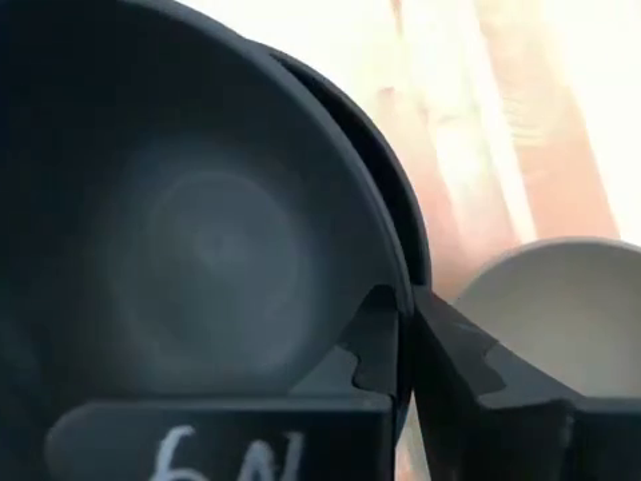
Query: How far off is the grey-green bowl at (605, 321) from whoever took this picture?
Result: 0.221 m
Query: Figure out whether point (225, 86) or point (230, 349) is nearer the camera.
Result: Point (225, 86)
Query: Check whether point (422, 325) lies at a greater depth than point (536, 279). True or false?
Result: False
